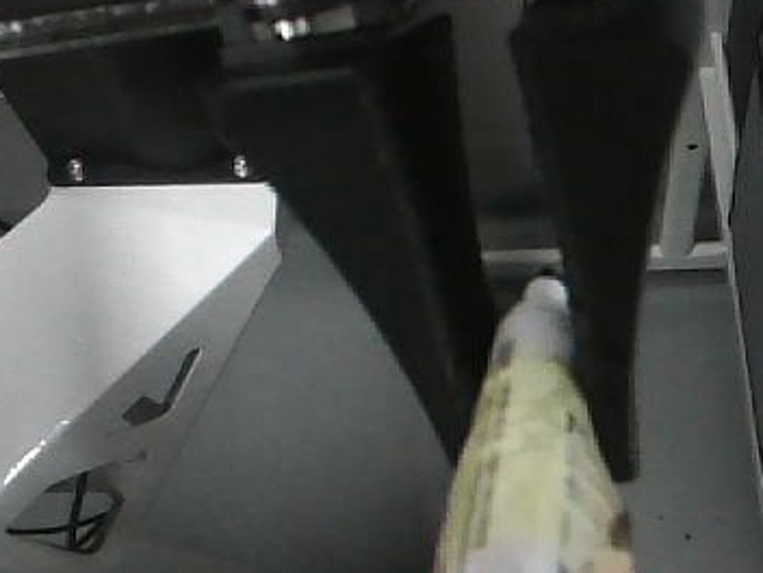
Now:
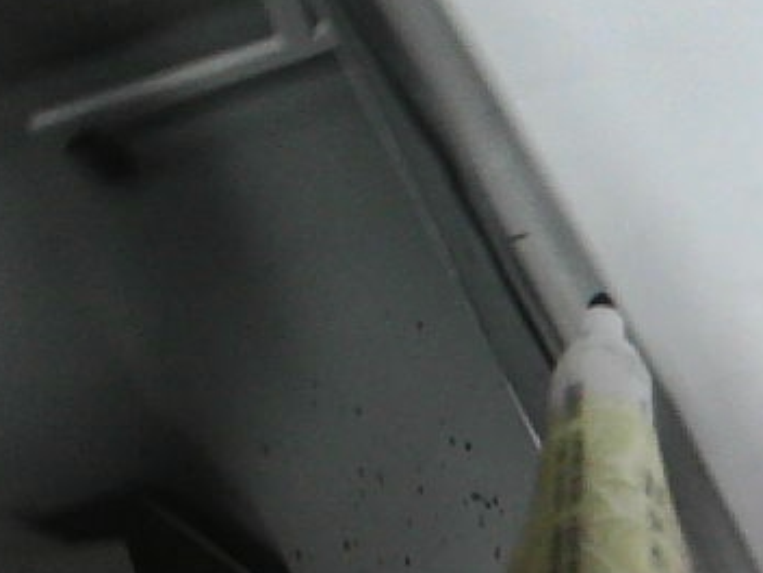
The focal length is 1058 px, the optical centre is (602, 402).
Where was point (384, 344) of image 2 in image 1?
[648, 547]
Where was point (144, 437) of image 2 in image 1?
[413, 562]
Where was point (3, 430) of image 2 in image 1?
[303, 517]
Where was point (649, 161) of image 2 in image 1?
out of view
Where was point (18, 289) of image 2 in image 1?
[360, 401]
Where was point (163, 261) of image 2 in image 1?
hidden
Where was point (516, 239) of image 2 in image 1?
out of view
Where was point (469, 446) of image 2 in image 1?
out of view
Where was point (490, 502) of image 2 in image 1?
out of view
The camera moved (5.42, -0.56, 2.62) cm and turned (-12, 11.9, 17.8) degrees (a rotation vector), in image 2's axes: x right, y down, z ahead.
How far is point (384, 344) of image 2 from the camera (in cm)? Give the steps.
In image 1: (648, 547)
Lens distortion: small
With the camera's turn undone = (648, 547) rotated by (12, -11.9, -17.8) degrees = (438, 341)
Parallax in x = 438 - 384 = 54 px
Pixels from centre = 438 - 602 = -164 px
Depth = (focal length · move right - pixels from centre · move ahead) / parallax = (1058 · 5.42 - (-164) · 2.62) / 54 = (5734.36 - (-429.68)) / 54 = 6164.04 / 54 = 114.1 cm
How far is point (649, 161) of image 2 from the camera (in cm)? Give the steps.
In image 1: out of view, so can't triangulate
Depth by eye ≈ 25.4 cm
